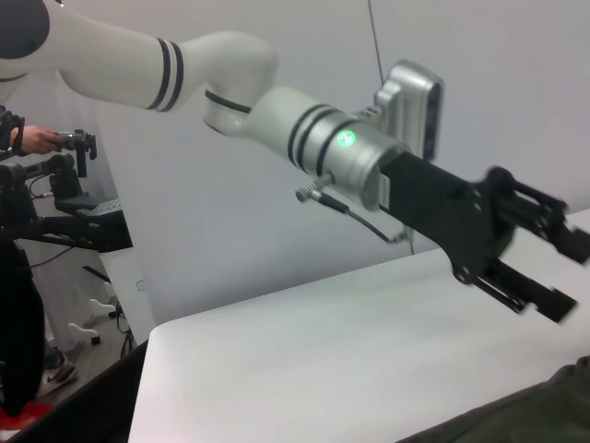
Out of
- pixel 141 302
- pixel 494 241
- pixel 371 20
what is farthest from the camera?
pixel 141 302

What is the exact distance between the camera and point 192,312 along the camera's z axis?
0.818 metres

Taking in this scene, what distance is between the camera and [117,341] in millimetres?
3069

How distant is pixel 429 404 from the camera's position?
44.1 centimetres

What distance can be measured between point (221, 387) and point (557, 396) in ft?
1.004

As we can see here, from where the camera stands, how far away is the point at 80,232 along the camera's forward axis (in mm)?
1634

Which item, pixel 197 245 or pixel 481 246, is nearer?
pixel 481 246

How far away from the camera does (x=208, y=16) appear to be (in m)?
0.741

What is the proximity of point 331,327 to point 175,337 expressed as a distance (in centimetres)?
21.2

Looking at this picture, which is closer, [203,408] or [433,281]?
[203,408]

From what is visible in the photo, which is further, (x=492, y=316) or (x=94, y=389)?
(x=94, y=389)

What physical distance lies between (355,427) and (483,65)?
590 millimetres

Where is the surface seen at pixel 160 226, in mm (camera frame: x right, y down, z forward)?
(-197, 4, 789)

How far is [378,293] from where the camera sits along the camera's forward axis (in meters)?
0.708

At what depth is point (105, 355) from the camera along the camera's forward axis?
2.885 metres

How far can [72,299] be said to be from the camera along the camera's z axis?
3.291 meters

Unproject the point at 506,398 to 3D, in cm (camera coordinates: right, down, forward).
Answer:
(14.8, 12.5, 40.4)

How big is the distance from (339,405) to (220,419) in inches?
4.22

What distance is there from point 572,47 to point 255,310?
601 millimetres

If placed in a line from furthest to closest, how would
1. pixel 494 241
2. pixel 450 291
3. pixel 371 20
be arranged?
pixel 371 20 → pixel 450 291 → pixel 494 241

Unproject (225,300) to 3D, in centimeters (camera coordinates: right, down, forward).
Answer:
(-11.0, 11.3, 82.1)

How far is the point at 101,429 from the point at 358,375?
37.4 centimetres

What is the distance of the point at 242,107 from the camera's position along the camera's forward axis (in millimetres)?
502
